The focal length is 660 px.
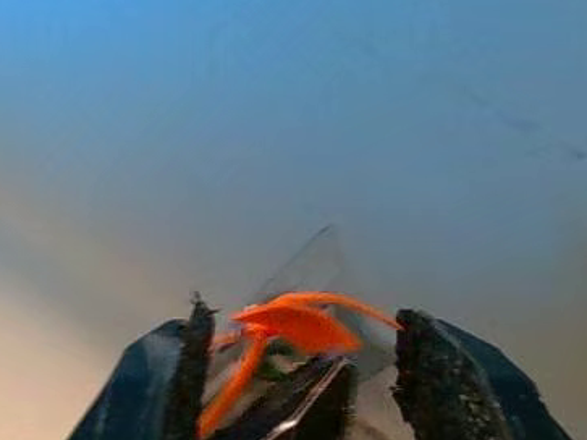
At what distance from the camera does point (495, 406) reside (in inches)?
3.14

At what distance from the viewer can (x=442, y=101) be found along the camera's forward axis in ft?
0.649

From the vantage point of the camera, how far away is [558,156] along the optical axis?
0.188 metres

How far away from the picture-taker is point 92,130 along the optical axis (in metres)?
0.327

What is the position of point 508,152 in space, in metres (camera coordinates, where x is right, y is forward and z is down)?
(0.062, 0.197, -0.019)

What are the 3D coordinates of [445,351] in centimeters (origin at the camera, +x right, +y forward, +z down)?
(2.1, 9.4, 1.9)

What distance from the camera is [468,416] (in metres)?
0.083

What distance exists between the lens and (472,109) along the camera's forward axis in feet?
0.635

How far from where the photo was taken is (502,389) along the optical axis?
0.270ft

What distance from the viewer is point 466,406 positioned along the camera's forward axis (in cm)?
8.4

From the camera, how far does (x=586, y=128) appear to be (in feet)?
0.585
